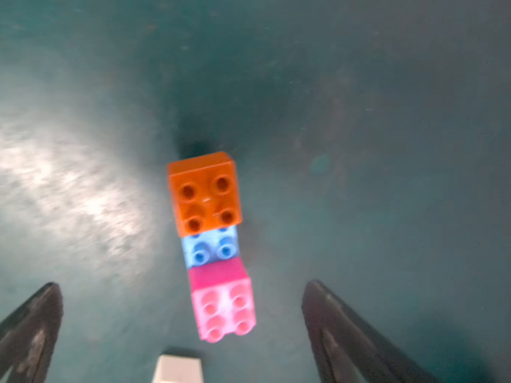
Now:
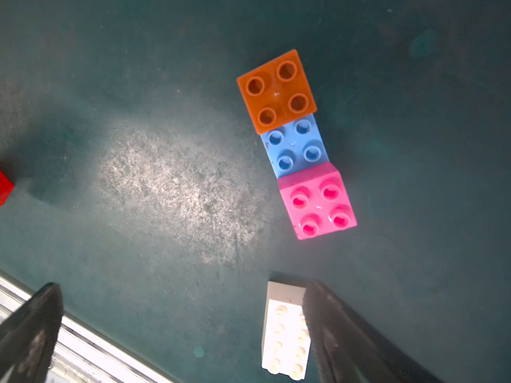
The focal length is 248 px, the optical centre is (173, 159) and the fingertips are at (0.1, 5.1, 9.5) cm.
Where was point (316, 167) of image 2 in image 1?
[228, 262]
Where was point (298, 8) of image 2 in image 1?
[235, 103]
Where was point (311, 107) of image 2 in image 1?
[237, 220]
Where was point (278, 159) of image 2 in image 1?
[194, 252]
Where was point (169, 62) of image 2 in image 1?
[88, 113]
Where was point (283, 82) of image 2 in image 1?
[217, 195]
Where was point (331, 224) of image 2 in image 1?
[234, 328]
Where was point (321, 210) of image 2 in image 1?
[228, 316]
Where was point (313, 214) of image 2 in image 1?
[220, 317]
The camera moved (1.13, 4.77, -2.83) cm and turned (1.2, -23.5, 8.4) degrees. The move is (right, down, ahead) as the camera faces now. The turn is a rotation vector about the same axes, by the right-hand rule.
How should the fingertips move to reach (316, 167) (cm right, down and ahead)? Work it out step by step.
Match in image 1: (228, 262)
Lens distortion: small
With the camera's turn undone = (228, 262) rotated by (-1.2, 23.5, -8.4) degrees = (375, 272)
Disparity in y = 272 − 167 = 105 px
Pixels from centre = 272 − 159 = 113 px
Depth = (focal length × move down − pixels from centre × move ahead) / disparity = (248 × 4.77 − 113 × (-2.83)) / 105 = (1182.96 − (-319.79)) / 105 = 1502.75 / 105 = 14.3 cm
Right of the camera = (x − centre x) × depth / focal length = (316 − 173) × 14.3 / 248 = 8.2 cm
Down from the camera = (y − centre y) × depth / focal length = (167 − 159) × 14.3 / 248 = 0.5 cm
From the fingertips = (right, down, depth) − fingertips = (8.2, 0.5, 14.3) − (0.1, 5.1, 9.5) = (8.1, -4.6, 4.8) cm
Would the fingertips close on that exact spot? no
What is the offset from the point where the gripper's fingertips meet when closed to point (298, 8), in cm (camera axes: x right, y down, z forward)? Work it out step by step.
Match in image 1: (235, 103)
Lens distortion: small, but non-square pixels can throw off triangulation
Depth ≈ 15.2 cm
Right of the camera ≈ 7.7 cm
Down from the camera ≈ -8.7 cm
From the fingertips = (right, down, depth) − fingertips = (7.7, -8.7, 15.2) − (0.1, 5.1, 9.5) = (7.6, -13.8, 5.7) cm
Would the fingertips close on that exact spot? no
